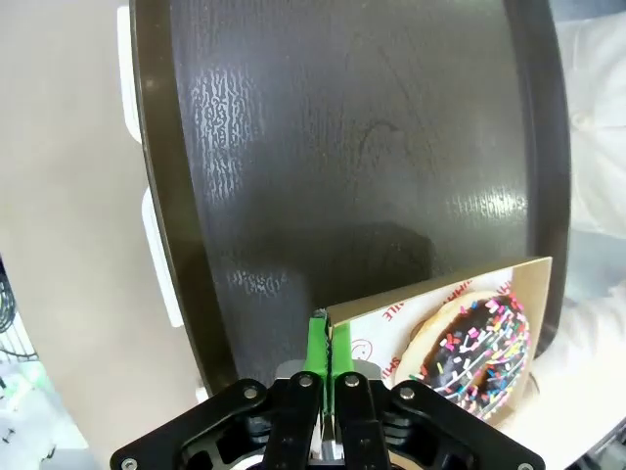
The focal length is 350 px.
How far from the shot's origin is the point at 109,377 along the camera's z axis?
422mm

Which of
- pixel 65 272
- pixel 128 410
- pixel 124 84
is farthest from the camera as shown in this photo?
pixel 128 410

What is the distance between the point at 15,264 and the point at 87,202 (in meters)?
0.153

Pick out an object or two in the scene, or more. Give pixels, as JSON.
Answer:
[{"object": "cardboard tray", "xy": [391, 308]}]

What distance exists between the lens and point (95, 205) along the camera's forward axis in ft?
1.206

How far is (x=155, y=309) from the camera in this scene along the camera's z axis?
41.5 cm

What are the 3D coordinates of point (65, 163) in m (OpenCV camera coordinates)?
(-0.300, -0.097, 0.346)

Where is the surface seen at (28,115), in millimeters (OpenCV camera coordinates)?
(-356, -160, 318)

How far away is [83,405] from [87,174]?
34.8 centimetres

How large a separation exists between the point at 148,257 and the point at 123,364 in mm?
165

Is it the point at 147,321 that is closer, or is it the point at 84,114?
the point at 84,114

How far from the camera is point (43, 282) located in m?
0.371

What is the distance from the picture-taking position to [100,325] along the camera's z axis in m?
0.403

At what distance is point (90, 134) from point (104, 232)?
120 mm

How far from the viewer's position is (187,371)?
17.51 inches

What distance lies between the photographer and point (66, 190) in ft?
1.163

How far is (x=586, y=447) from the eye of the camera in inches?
32.92

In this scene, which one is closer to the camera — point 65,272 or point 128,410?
point 65,272
